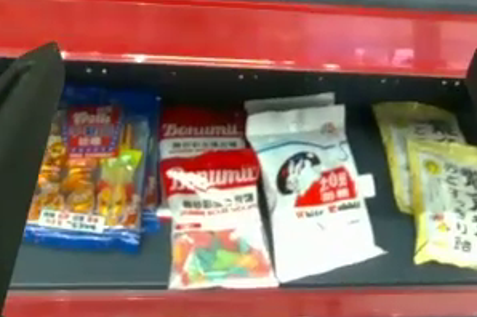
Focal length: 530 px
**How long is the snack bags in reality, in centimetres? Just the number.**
16.1

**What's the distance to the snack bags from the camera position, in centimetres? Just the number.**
63.2

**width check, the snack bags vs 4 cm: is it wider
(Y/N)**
Y

